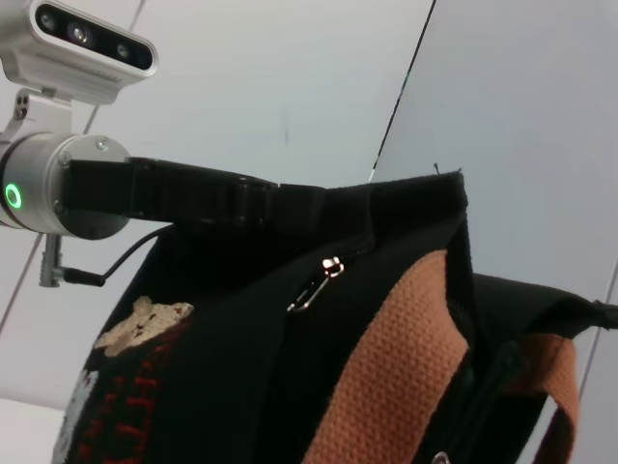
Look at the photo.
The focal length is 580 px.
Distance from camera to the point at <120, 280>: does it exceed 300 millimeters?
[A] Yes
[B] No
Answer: A
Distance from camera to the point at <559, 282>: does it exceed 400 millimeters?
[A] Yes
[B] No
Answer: A
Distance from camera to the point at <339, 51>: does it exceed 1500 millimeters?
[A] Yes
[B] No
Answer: B
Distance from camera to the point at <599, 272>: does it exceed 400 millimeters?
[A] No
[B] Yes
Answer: B
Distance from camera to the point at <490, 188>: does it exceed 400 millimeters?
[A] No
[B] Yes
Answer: B
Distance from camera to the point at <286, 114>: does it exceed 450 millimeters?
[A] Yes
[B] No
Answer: A
